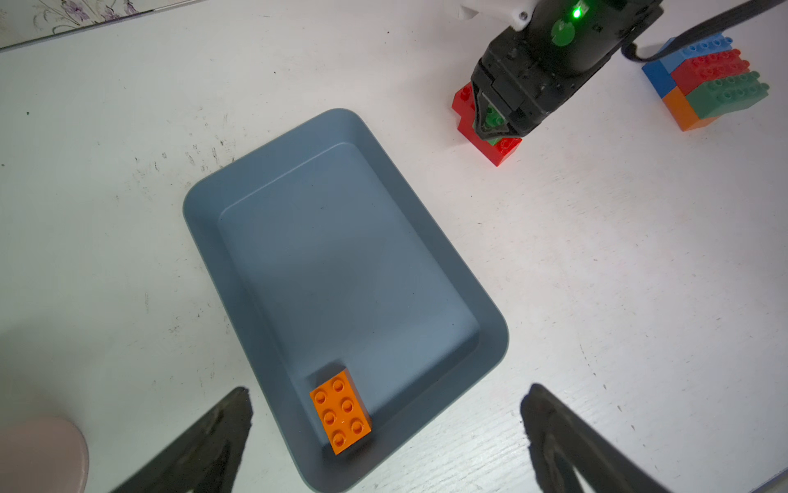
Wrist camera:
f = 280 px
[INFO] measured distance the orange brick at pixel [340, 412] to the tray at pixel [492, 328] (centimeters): 14
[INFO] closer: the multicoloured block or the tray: tray
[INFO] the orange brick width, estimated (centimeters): 3
